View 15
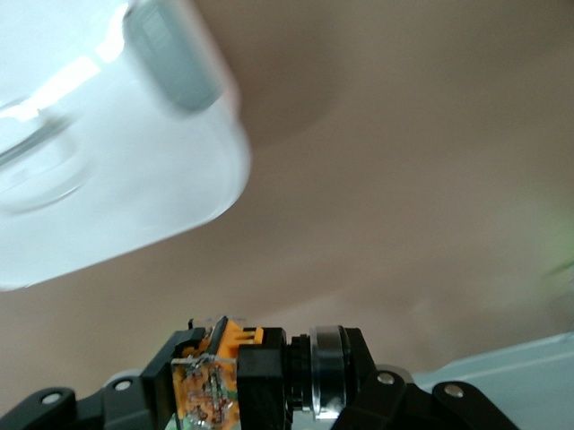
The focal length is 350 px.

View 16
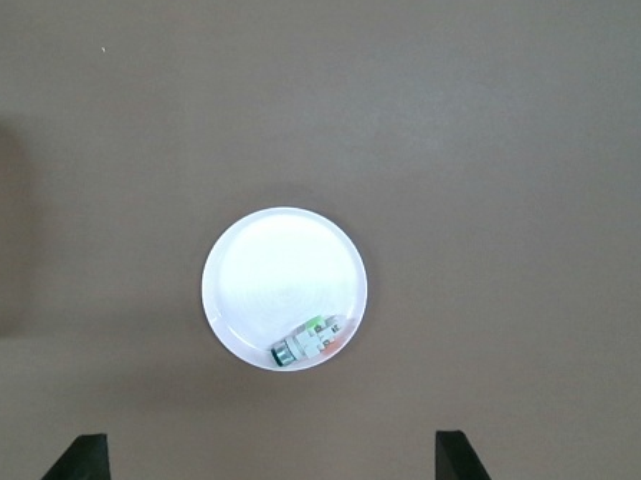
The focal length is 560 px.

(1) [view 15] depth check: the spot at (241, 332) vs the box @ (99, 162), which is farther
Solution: box @ (99, 162)
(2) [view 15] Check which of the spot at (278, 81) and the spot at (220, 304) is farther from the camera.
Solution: spot at (220, 304)
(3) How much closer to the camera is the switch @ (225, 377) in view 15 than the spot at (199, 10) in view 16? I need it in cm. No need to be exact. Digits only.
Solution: 48
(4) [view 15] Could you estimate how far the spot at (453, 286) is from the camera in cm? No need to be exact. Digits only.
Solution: 56
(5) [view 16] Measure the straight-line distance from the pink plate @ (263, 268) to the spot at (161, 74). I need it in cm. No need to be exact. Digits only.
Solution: 25
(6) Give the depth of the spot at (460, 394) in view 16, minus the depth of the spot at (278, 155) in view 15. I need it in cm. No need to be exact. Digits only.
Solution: 22
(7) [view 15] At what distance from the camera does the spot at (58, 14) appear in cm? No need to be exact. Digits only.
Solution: 20
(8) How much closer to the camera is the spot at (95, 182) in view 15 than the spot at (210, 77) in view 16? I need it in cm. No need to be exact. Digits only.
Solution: 34
